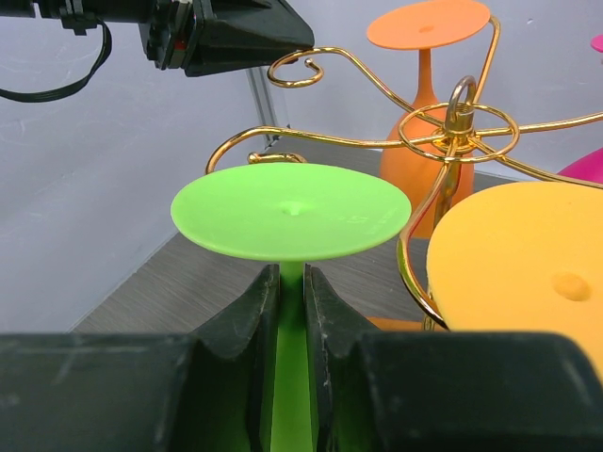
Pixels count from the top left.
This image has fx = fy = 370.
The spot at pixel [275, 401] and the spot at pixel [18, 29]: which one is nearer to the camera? spot at pixel [275, 401]
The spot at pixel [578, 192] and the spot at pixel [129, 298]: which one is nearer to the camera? spot at pixel [578, 192]
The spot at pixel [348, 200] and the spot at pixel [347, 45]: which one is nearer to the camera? spot at pixel [348, 200]
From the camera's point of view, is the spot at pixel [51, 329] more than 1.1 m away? no
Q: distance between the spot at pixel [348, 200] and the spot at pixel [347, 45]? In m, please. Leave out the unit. 0.62
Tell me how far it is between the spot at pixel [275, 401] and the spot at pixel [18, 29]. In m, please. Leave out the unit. 0.55
